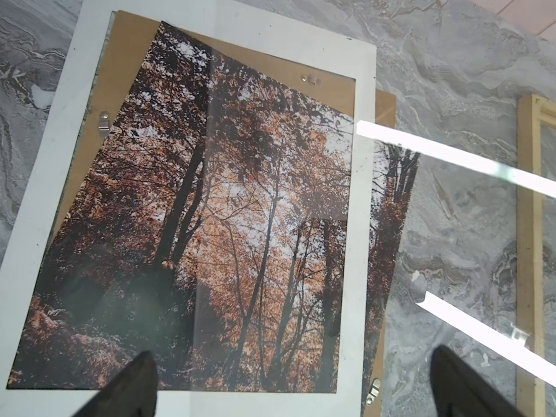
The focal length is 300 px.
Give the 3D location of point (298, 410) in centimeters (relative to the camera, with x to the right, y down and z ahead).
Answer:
(1.9, 16.5, 26.7)

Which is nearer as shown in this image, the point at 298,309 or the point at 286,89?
the point at 298,309

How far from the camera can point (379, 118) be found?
329 mm

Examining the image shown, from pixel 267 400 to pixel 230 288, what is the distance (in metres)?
0.094

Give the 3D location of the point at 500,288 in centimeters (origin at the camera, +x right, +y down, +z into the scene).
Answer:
(26.3, 8.7, 33.7)

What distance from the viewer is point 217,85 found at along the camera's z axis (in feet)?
0.961

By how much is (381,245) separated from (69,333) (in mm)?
280

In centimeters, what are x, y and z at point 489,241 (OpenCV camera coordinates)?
(25.4, 3.7, 34.2)

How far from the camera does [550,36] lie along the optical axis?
16.37 inches

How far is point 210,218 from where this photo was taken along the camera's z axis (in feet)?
0.897

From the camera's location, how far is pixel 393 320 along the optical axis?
302 millimetres

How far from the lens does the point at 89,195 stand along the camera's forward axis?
0.840ft

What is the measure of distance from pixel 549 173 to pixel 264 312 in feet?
1.380

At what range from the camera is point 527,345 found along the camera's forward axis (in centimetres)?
33.4

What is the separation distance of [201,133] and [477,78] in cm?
36.6

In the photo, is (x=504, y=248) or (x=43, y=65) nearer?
(x=43, y=65)

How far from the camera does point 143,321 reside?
0.825 feet

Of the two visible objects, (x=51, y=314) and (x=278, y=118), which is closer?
(x=51, y=314)

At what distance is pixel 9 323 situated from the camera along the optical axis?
0.765ft

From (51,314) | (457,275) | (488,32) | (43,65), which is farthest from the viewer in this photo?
(488,32)

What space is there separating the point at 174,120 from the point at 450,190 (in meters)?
0.314

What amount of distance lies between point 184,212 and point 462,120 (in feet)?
1.142

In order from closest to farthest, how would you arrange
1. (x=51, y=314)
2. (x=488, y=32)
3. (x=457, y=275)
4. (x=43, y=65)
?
1. (x=51, y=314)
2. (x=43, y=65)
3. (x=457, y=275)
4. (x=488, y=32)
